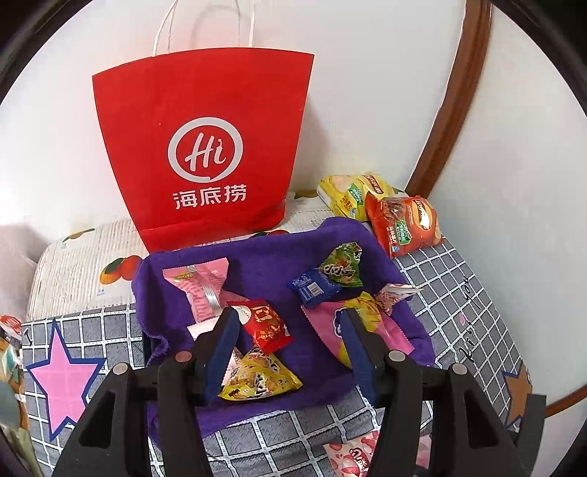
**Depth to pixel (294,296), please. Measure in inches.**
11.6

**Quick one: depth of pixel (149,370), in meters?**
0.068

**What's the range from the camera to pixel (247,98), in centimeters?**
18.4

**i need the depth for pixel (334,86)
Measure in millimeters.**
311

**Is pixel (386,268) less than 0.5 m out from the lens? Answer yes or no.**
yes

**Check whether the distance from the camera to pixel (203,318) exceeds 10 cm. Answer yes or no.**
yes

